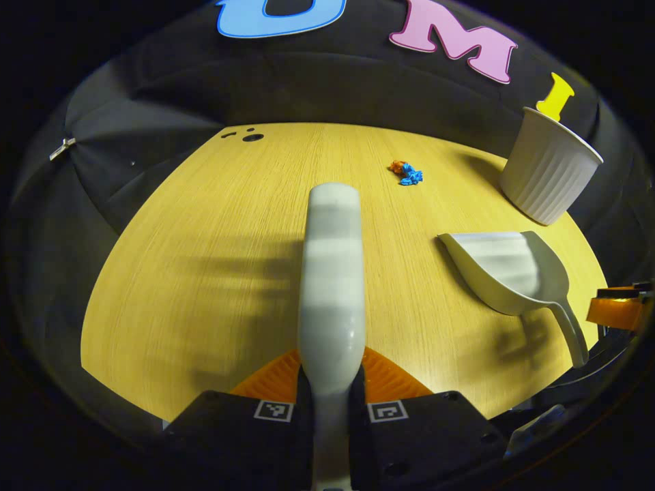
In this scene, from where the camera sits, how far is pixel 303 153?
1.282 ft

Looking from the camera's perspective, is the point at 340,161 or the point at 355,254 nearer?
the point at 355,254

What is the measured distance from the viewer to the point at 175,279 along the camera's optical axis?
201 millimetres

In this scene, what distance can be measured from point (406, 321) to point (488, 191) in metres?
0.384

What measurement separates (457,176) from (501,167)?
0.296 meters

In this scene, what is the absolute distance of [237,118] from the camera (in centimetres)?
48.8

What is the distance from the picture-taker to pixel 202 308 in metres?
0.184

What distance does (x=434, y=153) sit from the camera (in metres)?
0.445

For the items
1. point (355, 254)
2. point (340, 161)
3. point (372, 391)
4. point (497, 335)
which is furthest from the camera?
point (340, 161)

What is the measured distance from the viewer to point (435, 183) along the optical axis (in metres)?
0.355

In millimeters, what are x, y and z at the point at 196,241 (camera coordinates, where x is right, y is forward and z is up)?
(-163, 239, 7)

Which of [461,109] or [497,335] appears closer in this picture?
[497,335]

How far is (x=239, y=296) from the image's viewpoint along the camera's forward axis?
7.76 inches

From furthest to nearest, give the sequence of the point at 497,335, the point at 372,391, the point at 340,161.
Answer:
the point at 340,161, the point at 497,335, the point at 372,391

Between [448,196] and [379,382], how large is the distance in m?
0.355

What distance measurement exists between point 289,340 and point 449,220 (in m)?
0.281

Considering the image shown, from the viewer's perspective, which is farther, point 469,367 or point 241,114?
point 241,114

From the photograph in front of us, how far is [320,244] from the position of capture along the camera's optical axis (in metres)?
0.120

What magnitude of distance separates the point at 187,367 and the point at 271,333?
9.7cm

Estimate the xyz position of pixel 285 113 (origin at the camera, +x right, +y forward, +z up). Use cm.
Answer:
(-11.5, 49.2, 41.4)

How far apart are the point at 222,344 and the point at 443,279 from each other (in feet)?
0.798

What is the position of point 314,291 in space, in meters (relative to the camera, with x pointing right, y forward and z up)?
(-0.007, 0.106, -0.026)

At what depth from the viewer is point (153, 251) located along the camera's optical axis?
223mm
